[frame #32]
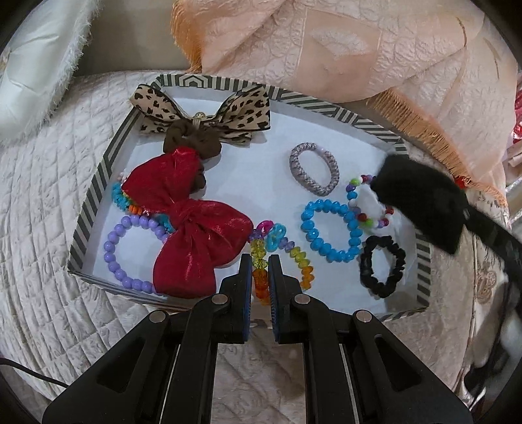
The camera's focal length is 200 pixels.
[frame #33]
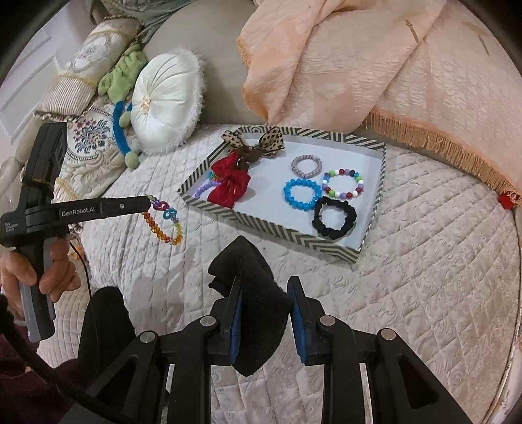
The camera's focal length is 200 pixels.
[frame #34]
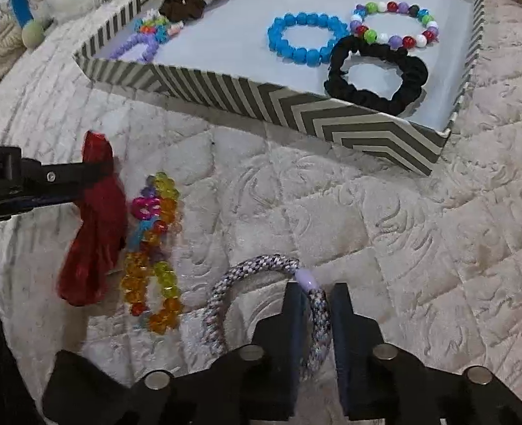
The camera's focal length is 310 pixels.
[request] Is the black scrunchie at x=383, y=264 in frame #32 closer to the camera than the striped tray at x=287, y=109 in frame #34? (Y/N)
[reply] N
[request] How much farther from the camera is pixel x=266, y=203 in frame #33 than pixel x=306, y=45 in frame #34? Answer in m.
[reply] 0.124
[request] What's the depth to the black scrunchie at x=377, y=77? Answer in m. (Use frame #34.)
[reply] 0.168
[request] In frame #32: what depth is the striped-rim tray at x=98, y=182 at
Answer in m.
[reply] 0.127
